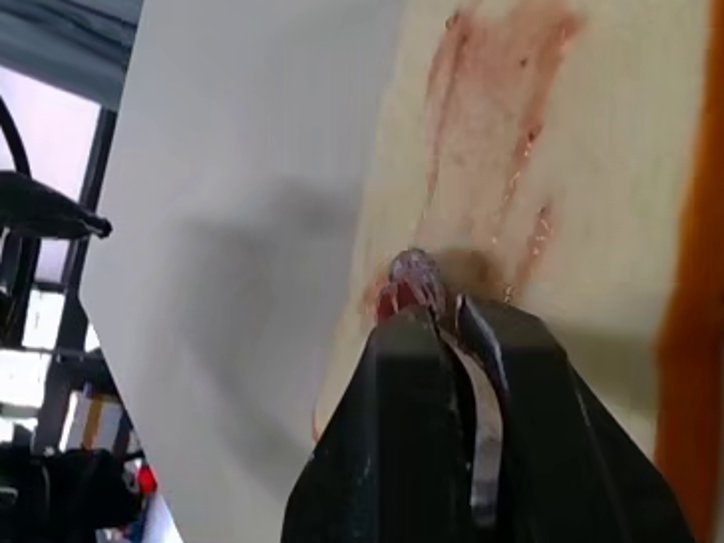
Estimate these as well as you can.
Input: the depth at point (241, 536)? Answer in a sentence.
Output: Looking through the camera, point (241, 536) is about 27.7cm away.
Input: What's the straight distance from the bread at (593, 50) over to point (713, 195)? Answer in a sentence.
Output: The bread at (593, 50) and point (713, 195) sit about 3.8cm from each other.
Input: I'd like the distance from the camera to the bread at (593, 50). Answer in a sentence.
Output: Along the camera's viewing axis, the bread at (593, 50) is 13.7cm out.
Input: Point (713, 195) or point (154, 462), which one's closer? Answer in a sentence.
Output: Of point (154, 462) and point (713, 195), the one in front from the camera's view is point (713, 195).
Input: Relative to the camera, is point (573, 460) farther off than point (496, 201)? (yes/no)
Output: No
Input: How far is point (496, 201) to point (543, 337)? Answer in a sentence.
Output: Between point (496, 201) and point (543, 337), the distance is 7.5cm.
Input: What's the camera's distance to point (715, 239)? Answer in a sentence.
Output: The camera's distance to point (715, 239) comes out to 11.5cm.
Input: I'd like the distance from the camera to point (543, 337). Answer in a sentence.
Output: The photo places point (543, 337) at a depth of 8.4cm.
